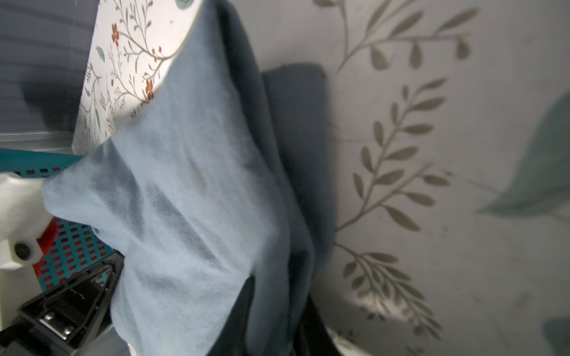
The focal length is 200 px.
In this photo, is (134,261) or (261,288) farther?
(134,261)

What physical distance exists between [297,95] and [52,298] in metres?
0.278

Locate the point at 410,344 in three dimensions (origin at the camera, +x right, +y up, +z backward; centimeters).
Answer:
(4.6, -5.4, -6.7)

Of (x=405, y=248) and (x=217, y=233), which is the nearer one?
(x=405, y=248)

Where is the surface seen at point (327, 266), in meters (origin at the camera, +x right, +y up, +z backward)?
(0.022, -0.036, -0.082)

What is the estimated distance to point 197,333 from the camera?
4.77 inches

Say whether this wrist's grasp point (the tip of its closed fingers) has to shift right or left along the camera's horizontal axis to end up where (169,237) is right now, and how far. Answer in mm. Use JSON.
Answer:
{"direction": "left", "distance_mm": 58}

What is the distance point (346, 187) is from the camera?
0.233 feet

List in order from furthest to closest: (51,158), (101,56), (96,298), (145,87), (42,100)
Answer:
(42,100) > (51,158) > (101,56) > (96,298) > (145,87)

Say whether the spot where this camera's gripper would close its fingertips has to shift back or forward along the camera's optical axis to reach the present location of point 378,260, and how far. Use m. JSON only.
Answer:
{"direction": "back", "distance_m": 0.026}

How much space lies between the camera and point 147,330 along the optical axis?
16.7 cm

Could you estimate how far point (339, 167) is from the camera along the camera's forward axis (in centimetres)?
7.1

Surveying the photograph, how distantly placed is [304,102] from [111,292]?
10.27 inches

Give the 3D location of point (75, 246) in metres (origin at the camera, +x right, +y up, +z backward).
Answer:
(-0.320, -0.111, -0.321)

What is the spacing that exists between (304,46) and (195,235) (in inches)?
3.82

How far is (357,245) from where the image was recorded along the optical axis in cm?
7.2

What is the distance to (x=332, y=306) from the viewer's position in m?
0.084

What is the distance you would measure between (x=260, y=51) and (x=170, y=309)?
0.153 meters

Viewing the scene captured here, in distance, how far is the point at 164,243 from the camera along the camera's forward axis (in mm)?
118

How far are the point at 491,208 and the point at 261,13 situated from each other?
0.307ft

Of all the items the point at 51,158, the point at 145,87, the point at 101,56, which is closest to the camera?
the point at 145,87

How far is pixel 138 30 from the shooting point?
0.492 feet

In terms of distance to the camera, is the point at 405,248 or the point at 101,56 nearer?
the point at 405,248

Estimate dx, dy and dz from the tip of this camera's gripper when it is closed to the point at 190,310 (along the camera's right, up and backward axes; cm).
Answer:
(-5.0, -2.7, -2.7)

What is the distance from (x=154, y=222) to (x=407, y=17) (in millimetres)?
142

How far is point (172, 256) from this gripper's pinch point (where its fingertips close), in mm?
64

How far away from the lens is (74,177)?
14.9cm
